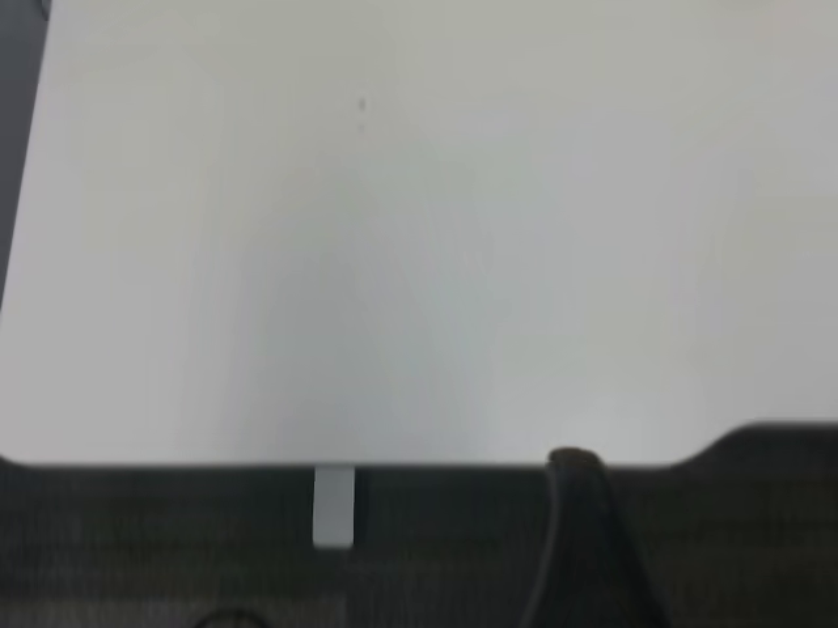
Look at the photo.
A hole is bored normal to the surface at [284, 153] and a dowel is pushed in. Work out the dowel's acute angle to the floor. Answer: Approximately 90°
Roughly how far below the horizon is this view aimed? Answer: Approximately 71°
